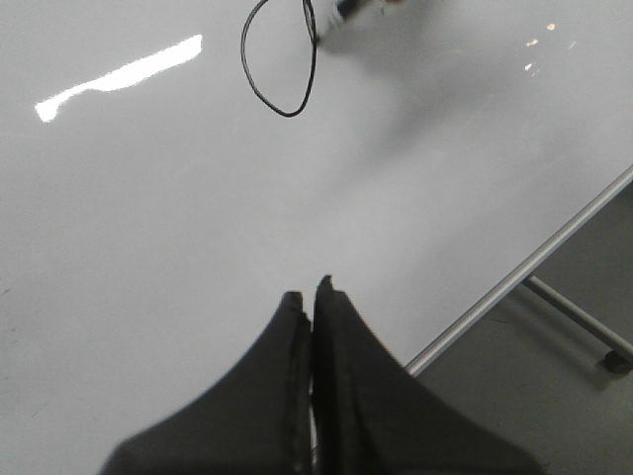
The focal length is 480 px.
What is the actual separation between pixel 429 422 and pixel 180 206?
29.4 cm

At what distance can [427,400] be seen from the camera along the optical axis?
0.074 metres

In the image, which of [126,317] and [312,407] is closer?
[312,407]

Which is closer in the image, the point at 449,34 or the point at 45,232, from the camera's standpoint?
the point at 45,232

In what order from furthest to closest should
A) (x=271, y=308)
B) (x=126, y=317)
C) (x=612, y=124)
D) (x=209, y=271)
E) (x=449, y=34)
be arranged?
(x=612, y=124), (x=449, y=34), (x=271, y=308), (x=209, y=271), (x=126, y=317)

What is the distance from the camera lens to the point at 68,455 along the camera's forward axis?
0.319 meters

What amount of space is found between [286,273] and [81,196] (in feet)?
0.520

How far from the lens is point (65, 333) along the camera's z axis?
307mm

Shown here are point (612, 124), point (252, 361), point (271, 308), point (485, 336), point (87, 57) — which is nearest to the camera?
point (252, 361)

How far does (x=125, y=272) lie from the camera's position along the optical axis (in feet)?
1.058

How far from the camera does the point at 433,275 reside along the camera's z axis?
0.464m

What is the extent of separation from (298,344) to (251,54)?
28.8cm

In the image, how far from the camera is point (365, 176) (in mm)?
410

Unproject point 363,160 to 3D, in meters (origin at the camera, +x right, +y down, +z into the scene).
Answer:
(0.039, -0.046, 0.408)

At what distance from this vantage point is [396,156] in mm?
422

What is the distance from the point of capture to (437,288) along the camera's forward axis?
1.538 ft

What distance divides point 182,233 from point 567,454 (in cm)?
109.3

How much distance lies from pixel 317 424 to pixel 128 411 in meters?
0.286

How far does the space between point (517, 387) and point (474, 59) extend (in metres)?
0.975

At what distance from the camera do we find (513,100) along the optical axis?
48.6cm

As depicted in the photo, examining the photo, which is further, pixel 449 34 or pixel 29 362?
pixel 449 34

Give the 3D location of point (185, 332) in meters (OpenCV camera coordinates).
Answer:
(-0.095, 0.084, 0.349)

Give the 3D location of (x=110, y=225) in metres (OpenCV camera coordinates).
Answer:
(-0.133, 0.006, 0.314)
